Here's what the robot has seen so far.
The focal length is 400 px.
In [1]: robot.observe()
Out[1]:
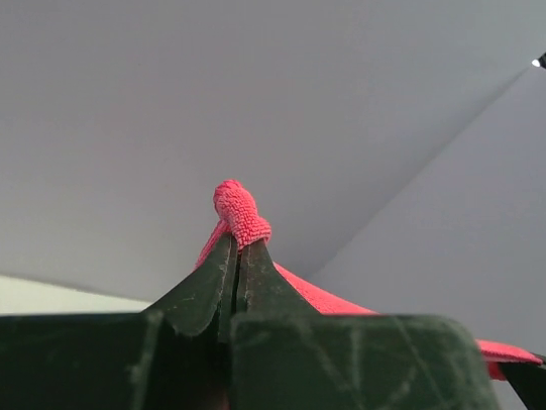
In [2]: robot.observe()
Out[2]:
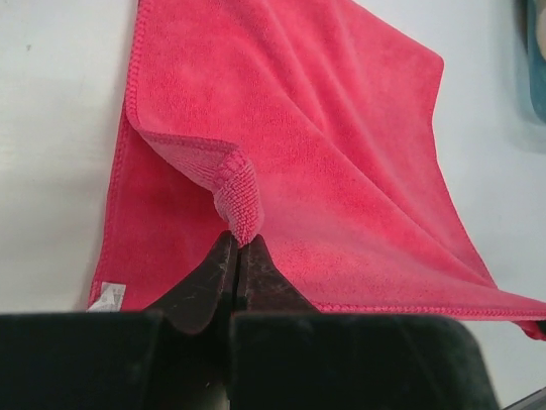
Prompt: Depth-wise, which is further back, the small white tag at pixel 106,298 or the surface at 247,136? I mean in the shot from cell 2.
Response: My answer is the surface at 247,136.

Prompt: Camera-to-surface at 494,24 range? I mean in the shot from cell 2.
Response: 47.3 cm.

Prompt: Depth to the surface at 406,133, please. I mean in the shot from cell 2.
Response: Looks like 37.3 cm.

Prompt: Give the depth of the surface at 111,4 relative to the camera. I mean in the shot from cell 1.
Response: Roughly 49.1 cm from the viewpoint.

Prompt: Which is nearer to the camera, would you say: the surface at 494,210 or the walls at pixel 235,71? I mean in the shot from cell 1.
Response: Closer: the walls at pixel 235,71

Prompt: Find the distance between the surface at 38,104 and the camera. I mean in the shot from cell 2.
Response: 19.4 cm from the camera.

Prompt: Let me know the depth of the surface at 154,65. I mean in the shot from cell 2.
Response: The camera is 23.0 cm from the surface at 154,65.

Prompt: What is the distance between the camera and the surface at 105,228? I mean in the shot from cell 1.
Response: About 74.4 cm from the camera.

